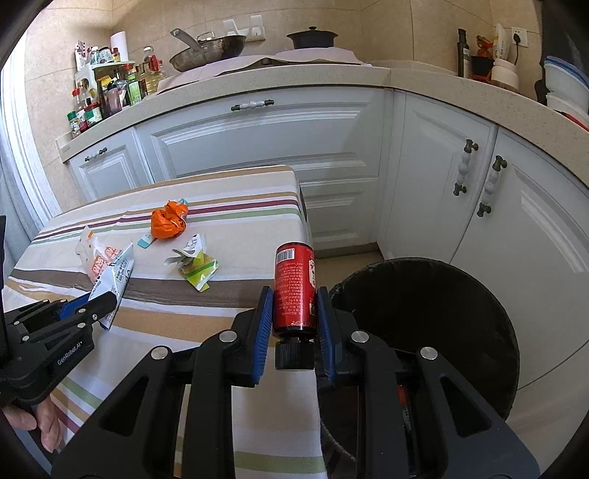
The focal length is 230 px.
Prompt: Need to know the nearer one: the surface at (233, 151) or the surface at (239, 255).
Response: The surface at (239, 255) sits closer.

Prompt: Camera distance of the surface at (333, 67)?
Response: Approximately 0.477 m.

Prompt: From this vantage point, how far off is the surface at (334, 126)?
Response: Estimated at 0.610 m.

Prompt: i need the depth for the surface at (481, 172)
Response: About 0.298 m from the camera.

